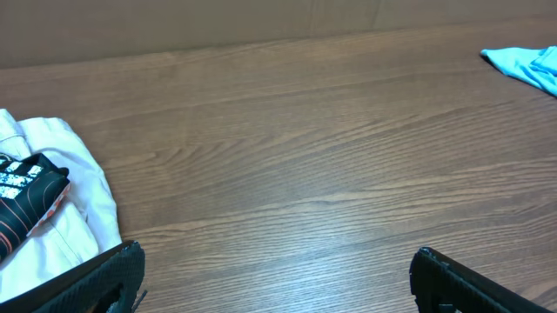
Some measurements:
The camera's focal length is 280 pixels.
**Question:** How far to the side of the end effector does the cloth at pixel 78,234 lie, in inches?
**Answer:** Should be 8.5 in left.

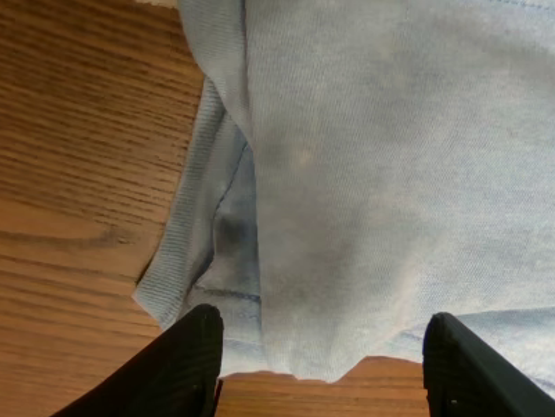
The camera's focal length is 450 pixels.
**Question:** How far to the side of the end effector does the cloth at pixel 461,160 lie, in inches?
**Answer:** Should be 1.8 in right.

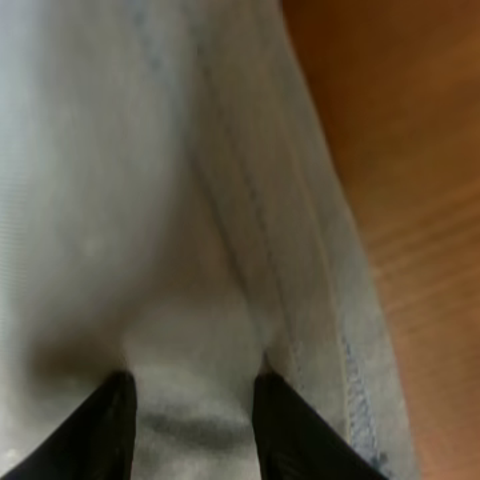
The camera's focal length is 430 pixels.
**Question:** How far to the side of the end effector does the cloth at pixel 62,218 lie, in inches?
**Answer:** Should be 0.9 in left.

